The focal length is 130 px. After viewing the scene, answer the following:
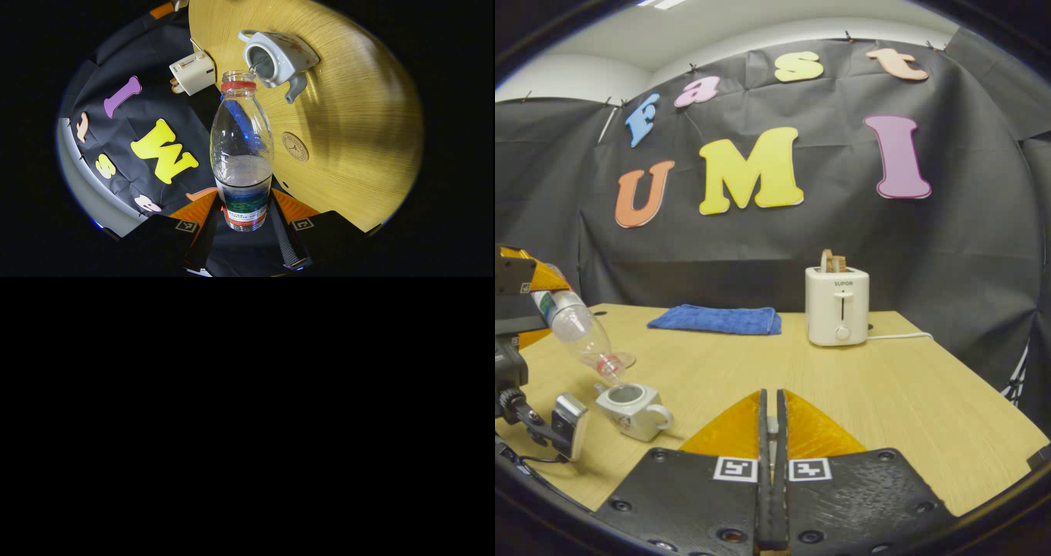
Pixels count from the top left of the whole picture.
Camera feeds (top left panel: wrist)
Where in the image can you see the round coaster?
[295, 146]

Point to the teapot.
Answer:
[279, 58]

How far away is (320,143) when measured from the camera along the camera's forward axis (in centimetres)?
21.5

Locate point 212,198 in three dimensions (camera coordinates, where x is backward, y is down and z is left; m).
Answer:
(-0.119, 0.070, 0.036)

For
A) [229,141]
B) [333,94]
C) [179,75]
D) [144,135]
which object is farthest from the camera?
[144,135]

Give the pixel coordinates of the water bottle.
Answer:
(241,154)

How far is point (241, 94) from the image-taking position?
0.088 meters

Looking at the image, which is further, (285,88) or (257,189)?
(285,88)

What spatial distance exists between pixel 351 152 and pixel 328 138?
0.054 metres

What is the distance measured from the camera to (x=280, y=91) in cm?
22.6

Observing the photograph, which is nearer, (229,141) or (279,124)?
(229,141)

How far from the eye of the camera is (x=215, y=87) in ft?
1.836

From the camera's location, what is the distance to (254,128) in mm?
90

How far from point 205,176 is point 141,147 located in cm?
41.5

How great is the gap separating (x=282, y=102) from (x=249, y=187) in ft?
0.722

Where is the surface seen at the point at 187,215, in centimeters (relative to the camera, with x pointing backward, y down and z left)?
(-8.1, 7.4, 5.1)

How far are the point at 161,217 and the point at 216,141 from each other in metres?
0.089

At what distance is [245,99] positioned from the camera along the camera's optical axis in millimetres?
89

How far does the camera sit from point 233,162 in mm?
92

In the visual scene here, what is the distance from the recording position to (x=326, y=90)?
0.130 meters
